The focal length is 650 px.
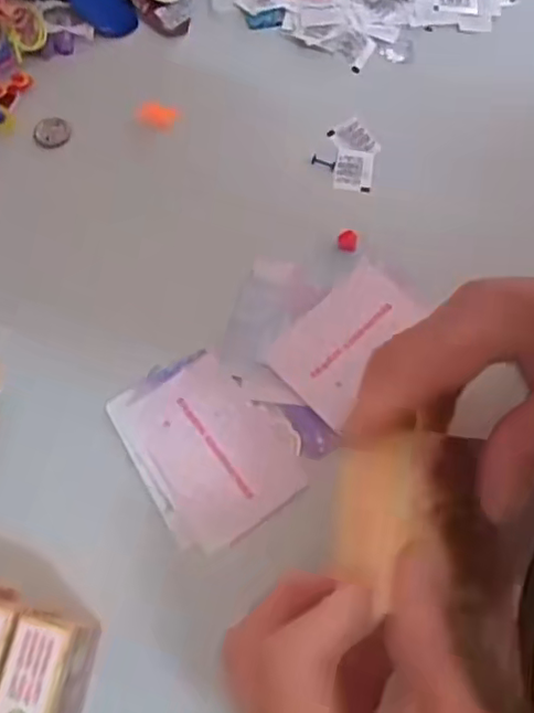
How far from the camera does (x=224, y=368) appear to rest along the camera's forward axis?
352mm

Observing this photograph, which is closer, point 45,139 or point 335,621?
point 335,621

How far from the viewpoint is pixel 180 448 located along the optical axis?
335 millimetres

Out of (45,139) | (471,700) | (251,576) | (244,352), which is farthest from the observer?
(45,139)

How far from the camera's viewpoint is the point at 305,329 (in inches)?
14.16

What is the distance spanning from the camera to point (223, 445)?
337 mm

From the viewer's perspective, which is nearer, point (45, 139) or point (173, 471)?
point (173, 471)

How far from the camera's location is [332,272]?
1.230 feet

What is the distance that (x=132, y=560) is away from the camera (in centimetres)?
31.7

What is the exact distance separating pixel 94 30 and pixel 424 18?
0.779 ft

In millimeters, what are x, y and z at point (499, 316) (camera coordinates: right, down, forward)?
(84, -15, 236)

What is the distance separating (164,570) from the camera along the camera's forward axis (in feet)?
1.033

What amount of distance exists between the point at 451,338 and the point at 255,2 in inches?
13.57

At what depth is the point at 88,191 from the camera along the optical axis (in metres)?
0.398

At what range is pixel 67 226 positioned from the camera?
39.0 cm

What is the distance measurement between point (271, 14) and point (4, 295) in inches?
10.79

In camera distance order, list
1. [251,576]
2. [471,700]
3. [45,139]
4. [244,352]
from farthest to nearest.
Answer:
[45,139] > [244,352] > [251,576] > [471,700]

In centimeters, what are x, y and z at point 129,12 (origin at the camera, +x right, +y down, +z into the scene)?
(-9.9, -24.8, 44.8)

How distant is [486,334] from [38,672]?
202 mm

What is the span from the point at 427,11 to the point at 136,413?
0.356 meters

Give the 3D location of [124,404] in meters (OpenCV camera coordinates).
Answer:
(-0.076, 0.026, 0.345)

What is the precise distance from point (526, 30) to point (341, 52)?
13.9cm

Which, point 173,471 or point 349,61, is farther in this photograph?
point 349,61
